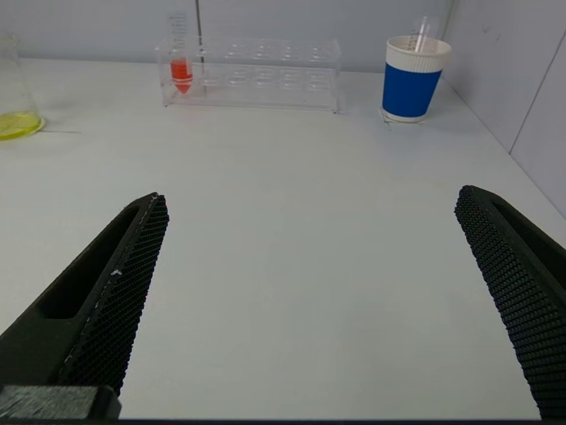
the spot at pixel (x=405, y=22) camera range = 63.1 cm
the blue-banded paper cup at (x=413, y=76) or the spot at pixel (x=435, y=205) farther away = the blue-banded paper cup at (x=413, y=76)
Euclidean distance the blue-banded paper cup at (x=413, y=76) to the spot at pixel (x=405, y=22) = 22.9 cm
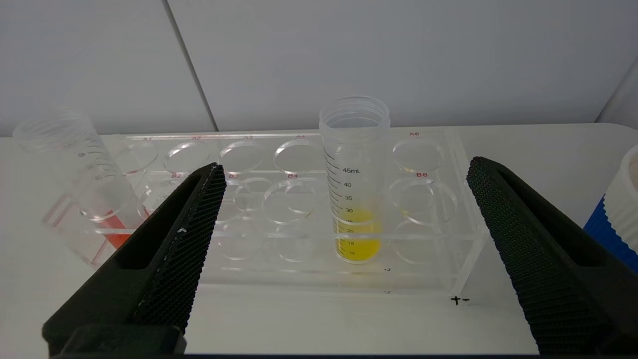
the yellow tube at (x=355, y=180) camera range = 14.4 cm
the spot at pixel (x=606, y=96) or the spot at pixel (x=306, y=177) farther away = the spot at pixel (x=606, y=96)
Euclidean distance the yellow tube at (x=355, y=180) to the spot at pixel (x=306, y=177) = 9.6 cm
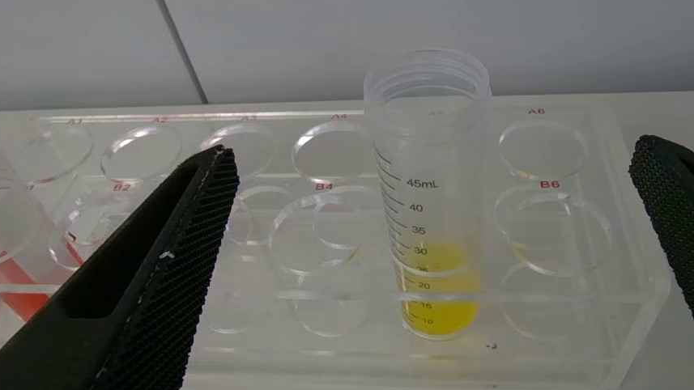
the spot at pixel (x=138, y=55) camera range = 33.7 cm
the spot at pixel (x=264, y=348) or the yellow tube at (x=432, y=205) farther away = the spot at pixel (x=264, y=348)
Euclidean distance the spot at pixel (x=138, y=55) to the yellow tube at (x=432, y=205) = 27.0 cm
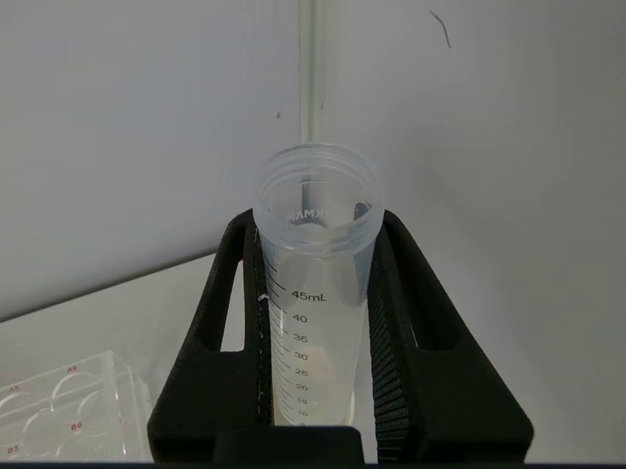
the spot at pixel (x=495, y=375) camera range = 10.6 cm
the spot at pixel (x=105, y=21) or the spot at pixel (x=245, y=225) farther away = the spot at pixel (x=105, y=21)
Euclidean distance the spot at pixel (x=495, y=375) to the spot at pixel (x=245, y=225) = 9.9 cm
